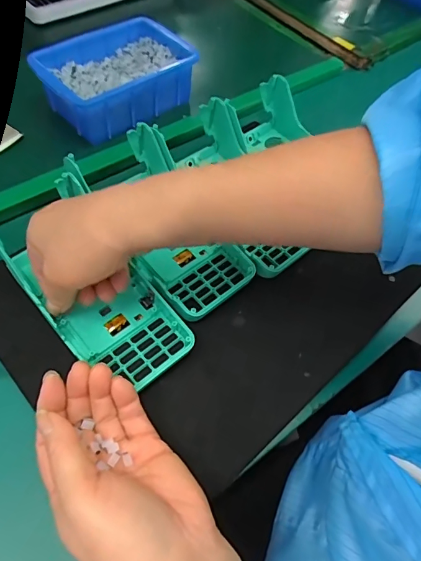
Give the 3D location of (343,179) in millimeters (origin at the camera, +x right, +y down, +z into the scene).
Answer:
(72, -55, 227)

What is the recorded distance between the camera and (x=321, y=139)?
24.5cm

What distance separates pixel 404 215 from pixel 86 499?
219mm

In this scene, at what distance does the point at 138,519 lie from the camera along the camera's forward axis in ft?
0.67

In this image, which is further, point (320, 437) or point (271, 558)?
point (320, 437)

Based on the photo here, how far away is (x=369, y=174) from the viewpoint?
22.5 cm

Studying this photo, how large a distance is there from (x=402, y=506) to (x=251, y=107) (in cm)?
41.6

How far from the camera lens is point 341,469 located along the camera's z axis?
0.24 m

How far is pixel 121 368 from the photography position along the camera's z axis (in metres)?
0.31

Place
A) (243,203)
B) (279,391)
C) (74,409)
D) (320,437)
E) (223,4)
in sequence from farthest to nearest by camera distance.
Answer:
1. (223,4)
2. (320,437)
3. (279,391)
4. (74,409)
5. (243,203)

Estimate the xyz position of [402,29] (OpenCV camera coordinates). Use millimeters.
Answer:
(271, -354, 588)

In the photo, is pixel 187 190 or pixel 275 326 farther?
pixel 275 326

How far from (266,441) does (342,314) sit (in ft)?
0.39

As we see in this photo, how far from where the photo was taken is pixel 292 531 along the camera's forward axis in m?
0.33

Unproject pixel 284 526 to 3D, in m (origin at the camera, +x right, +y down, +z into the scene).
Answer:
(0.059, 0.197, 0.334)

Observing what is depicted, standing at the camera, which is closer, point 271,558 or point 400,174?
point 400,174

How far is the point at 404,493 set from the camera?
0.549 ft

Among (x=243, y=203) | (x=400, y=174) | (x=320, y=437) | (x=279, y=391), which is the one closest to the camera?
(x=400, y=174)

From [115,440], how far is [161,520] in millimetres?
61

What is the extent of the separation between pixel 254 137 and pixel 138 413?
312 mm

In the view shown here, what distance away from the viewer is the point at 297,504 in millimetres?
340

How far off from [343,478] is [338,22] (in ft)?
1.99

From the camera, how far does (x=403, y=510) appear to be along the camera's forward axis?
0.16 meters
